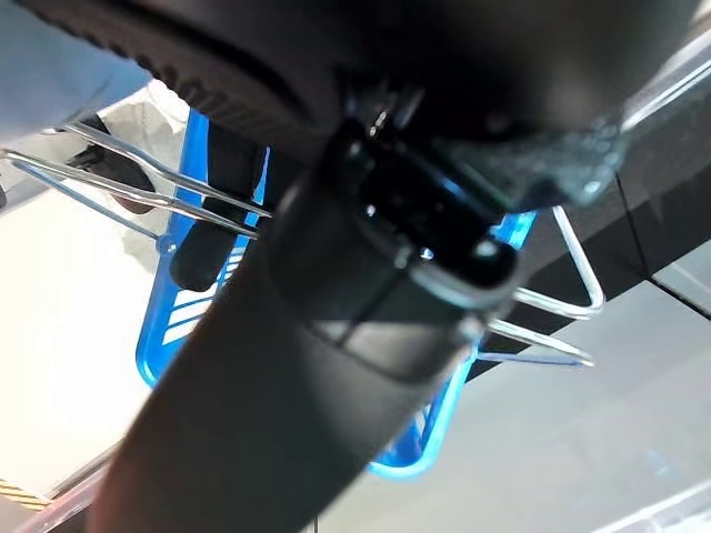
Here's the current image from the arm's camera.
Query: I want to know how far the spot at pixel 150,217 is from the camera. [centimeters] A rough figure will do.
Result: The spot at pixel 150,217 sits 58 cm from the camera.
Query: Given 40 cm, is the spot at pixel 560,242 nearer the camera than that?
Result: Nope.
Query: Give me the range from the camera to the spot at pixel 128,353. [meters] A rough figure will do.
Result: Along the camera's viewing axis, the spot at pixel 128,353 is 0.71 m out.
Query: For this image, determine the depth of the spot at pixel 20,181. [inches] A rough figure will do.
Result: The spot at pixel 20,181 appears at a camera distance of 20 in.
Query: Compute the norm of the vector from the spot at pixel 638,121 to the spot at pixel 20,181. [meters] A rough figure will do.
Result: The spot at pixel 638,121 and the spot at pixel 20,181 are 0.92 m apart.
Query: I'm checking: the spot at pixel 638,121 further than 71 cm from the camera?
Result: Nope.
